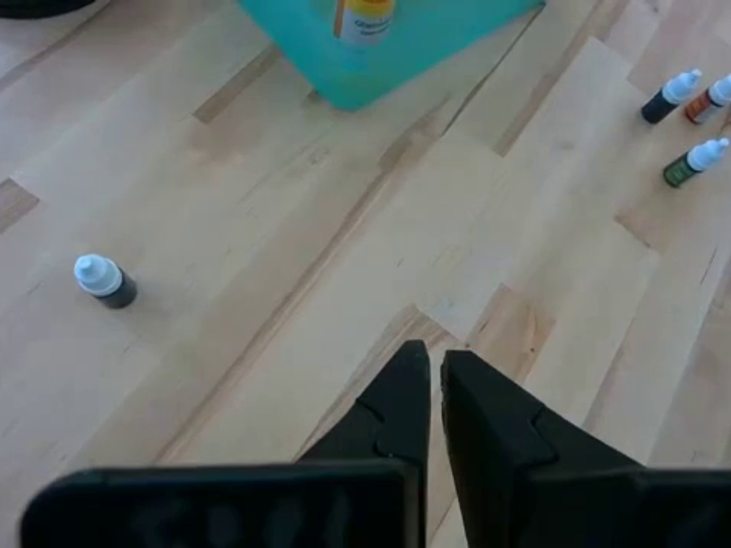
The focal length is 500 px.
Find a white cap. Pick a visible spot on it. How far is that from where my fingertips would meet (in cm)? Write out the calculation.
Where the fingertips would meet: at (441, 365), depth ≈ 11.0 cm
White cap: at (98, 274), depth ≈ 22.7 cm
Ahead = object depth - fingertip depth = 22.7 - 11.0 = 11.7 cm
Right of the fingertips ≈ -14.8 cm
Down from the fingertips ≈ -2.1 cm
Total distance = √(ahead² + right² + down²) = √(11.7² + (-14.8)² + (-2.1)²) = 19.0 cm
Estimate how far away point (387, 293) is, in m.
0.296
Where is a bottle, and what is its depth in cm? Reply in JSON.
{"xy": [704, 157], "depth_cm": 33.9}
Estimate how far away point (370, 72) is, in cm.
30.4
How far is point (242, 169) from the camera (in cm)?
30.1
